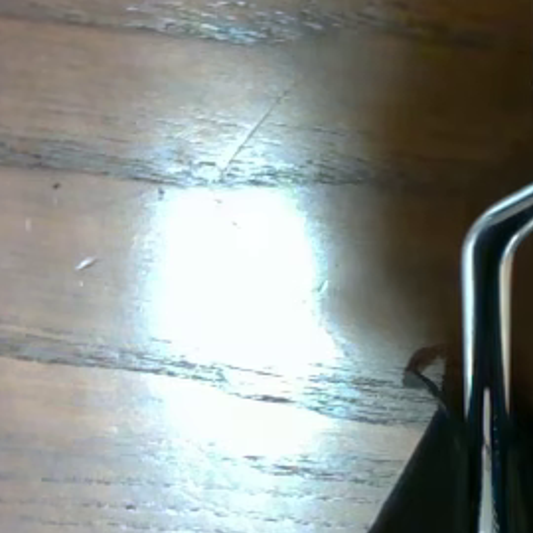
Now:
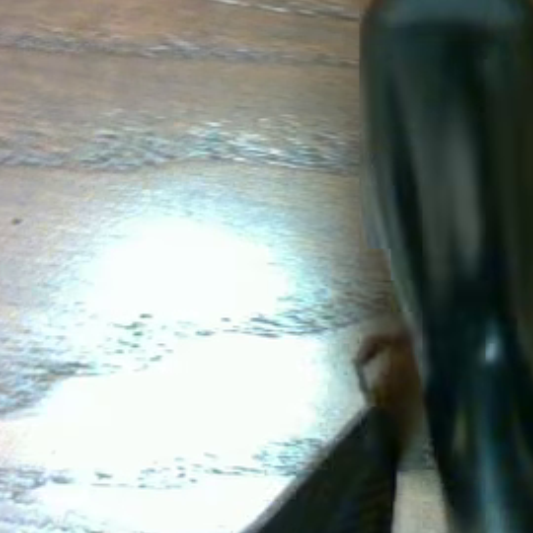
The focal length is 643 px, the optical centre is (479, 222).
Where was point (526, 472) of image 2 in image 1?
moved
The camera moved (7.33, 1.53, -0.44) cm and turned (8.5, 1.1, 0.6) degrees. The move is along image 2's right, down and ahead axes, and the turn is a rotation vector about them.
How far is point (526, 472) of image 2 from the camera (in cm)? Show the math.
Match in image 1: it moved, so can't triangulate
Depth ≈ 8.0 cm
